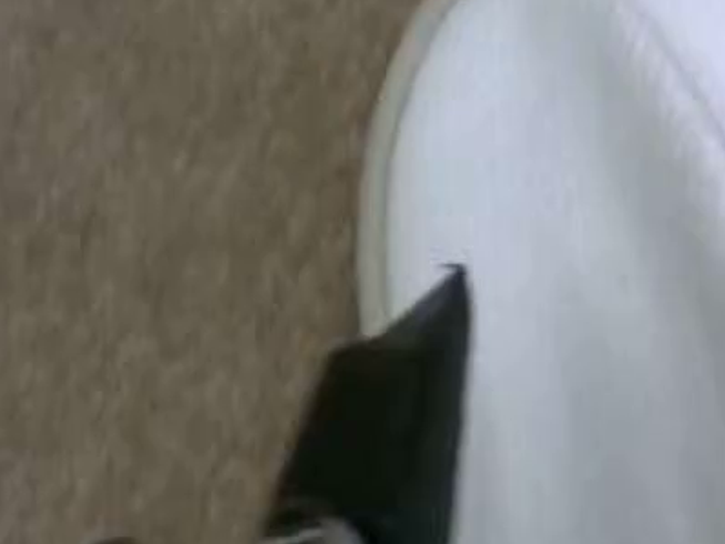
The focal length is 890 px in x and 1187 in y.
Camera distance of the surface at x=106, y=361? ~222mm
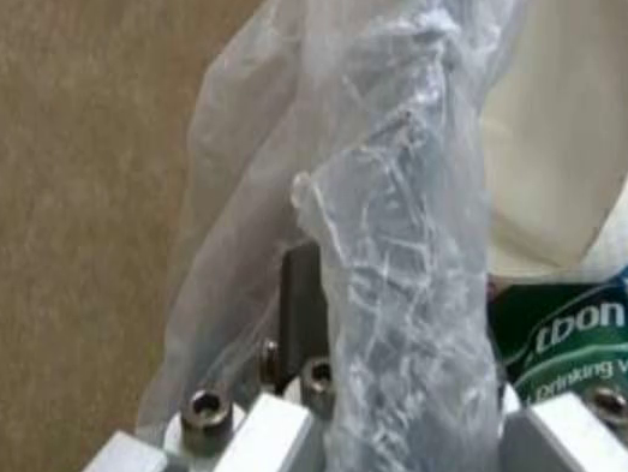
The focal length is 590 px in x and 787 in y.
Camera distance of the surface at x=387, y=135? ~97mm
